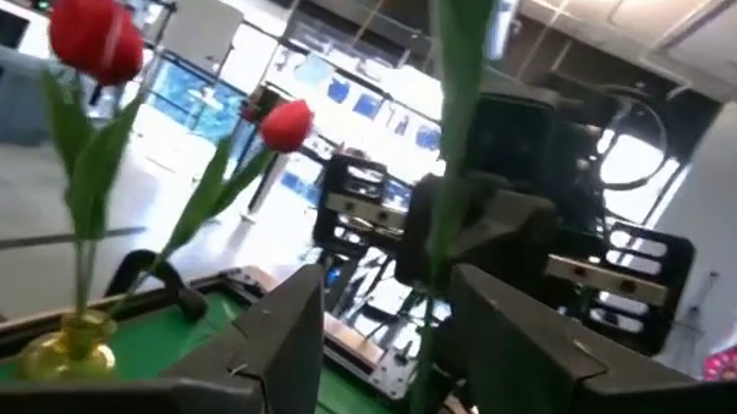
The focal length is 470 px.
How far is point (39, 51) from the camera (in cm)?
313.8
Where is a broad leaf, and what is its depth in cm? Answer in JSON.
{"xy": [251, 170], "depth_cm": 34.3}
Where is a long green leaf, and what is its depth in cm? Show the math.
Pixel: (101, 156)
Edge pixels: (78, 238), (111, 122)
Span in the image = sqrt((111 - 78)^2 + (238 - 122)^2) = 121 px
Physical span ≈ 7.9 cm
Distance = focal length * physical span / span in the image = 470 * 7.9 / 121 = 30.7 cm
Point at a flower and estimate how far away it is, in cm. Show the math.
Pixel: (95, 38)
Edge pixels: (77, 70), (117, 1)
Span in the image = sqrt((117 - 77)^2 + (70 - 1)^2) = 80 px
Physical span ≈ 4.6 cm
Distance = focal length * physical span / span in the image = 470 * 4.6 / 80 = 27.0 cm
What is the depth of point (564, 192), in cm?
24.3
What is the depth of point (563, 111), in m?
0.24
